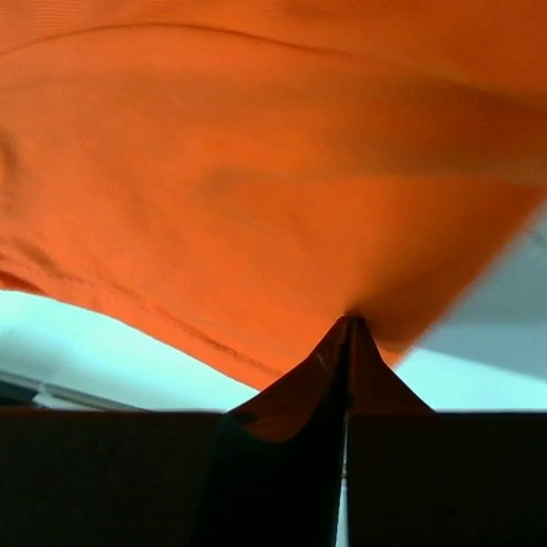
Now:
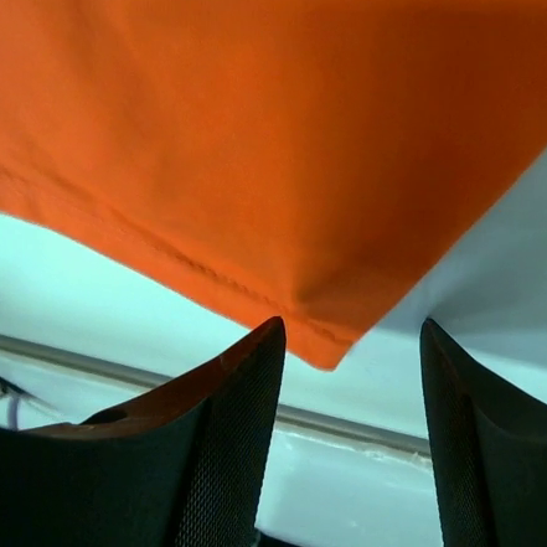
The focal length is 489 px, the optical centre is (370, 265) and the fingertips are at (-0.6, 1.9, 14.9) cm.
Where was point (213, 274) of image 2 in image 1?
[234, 352]
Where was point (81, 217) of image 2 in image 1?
[132, 310]
